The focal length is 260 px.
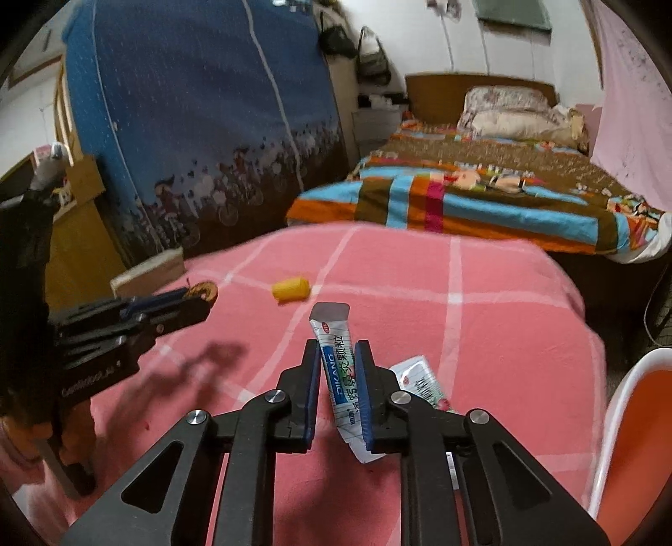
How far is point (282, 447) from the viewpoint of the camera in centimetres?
6.4

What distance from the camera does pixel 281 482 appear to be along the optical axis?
0.091m

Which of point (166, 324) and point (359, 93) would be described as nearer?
point (166, 324)

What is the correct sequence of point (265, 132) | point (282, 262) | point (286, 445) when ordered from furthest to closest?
point (265, 132), point (282, 262), point (286, 445)

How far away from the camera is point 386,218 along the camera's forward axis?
1.839 ft

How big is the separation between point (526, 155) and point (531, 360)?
1.366 metres

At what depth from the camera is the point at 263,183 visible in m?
1.043

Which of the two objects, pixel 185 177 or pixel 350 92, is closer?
pixel 185 177

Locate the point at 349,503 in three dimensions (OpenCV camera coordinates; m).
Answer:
(0.007, 0.095, 0.080)

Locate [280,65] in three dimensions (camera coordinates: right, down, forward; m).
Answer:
(-0.274, -1.110, 0.968)

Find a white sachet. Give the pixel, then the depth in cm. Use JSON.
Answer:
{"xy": [331, 331], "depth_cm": 12.4}

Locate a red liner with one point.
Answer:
(638, 442)

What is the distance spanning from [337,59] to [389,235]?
212.6cm

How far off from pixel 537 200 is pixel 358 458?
61.1 centimetres

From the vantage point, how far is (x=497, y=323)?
0.131 m

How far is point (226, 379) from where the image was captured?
5.93 inches

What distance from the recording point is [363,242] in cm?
24.5

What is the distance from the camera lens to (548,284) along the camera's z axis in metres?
0.146

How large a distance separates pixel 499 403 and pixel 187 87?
3.585 ft
